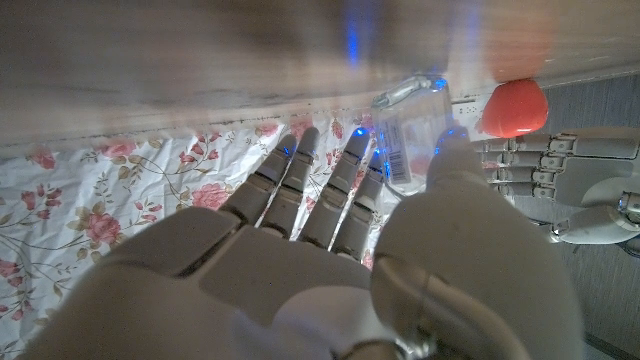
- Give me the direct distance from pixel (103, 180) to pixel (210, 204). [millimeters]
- approx. 190 mm
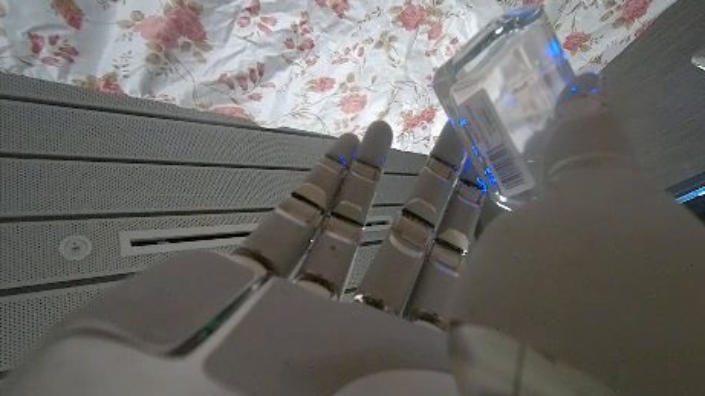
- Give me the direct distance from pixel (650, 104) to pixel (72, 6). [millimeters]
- approx. 2021 mm
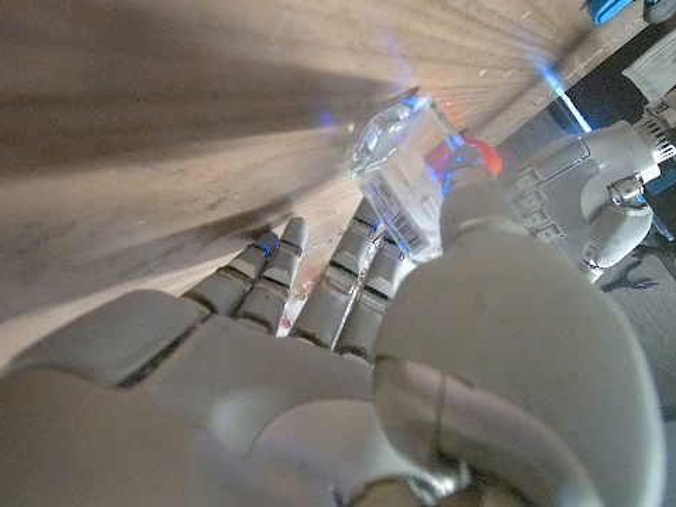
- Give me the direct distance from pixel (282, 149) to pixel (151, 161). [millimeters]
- approx. 47 mm
